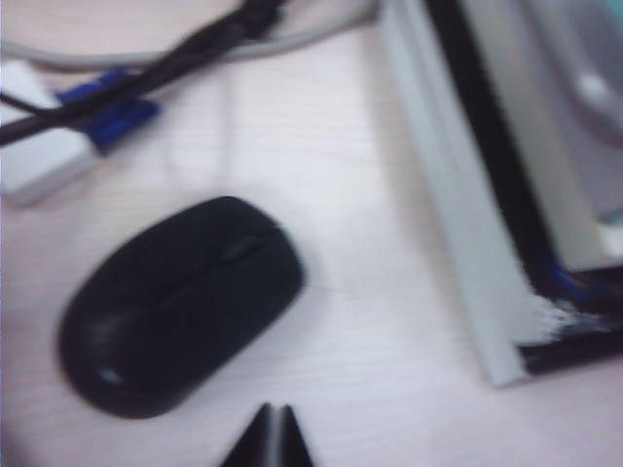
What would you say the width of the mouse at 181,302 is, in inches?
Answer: ~2.3 in
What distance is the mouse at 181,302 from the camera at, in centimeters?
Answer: ~15.9 cm
